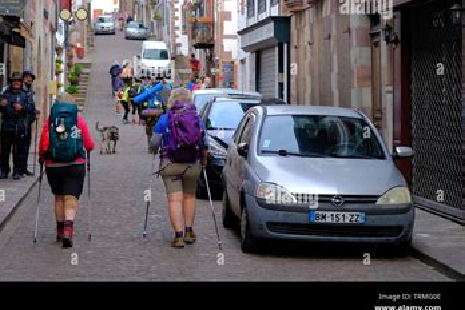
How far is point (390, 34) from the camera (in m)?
17.727
